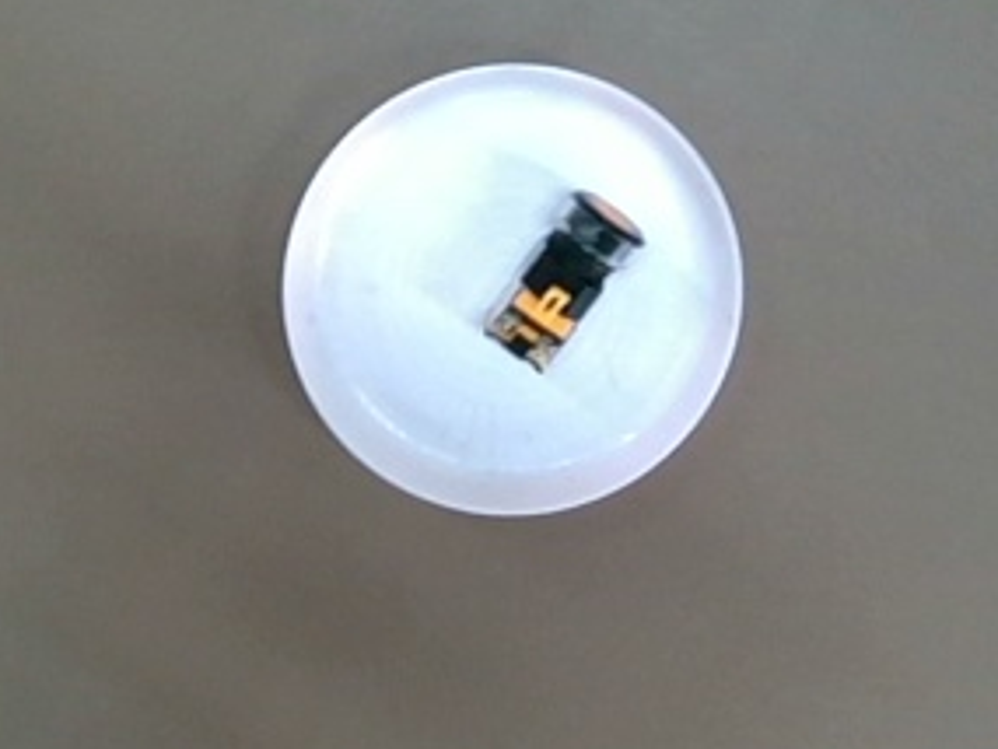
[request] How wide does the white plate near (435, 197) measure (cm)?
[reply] About 18.5 centimetres.
